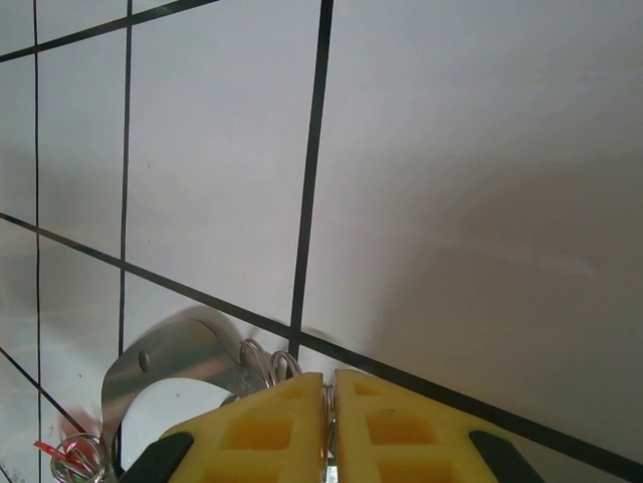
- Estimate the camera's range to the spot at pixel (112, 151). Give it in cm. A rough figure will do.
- Around 17 centimetres.
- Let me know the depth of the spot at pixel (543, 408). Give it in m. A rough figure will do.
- I'd say 0.08 metres.
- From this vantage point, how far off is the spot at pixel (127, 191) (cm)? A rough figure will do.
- That's 17 centimetres.
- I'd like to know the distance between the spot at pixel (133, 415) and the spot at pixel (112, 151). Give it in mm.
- roughly 117 millimetres
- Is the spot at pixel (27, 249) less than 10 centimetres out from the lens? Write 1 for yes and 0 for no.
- 0
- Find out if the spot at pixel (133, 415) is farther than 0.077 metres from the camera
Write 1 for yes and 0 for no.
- 1
